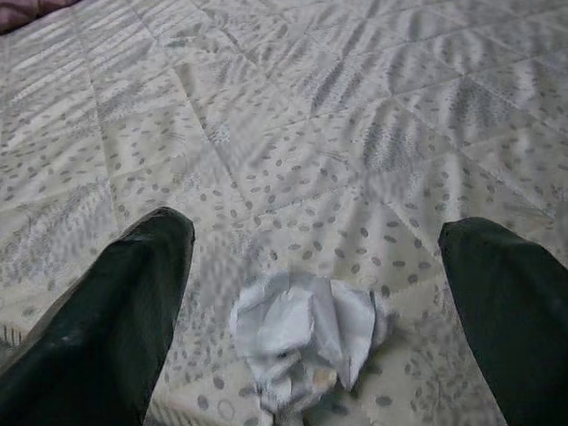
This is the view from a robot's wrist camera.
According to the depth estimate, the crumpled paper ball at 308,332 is 182 millimetres from the camera.
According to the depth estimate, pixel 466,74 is 402 millimetres from the camera.
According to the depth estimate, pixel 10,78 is 479 millimetres from the camera.
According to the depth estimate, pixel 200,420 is 192 millimetres from the camera.
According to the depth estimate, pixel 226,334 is 221 millimetres from the camera.
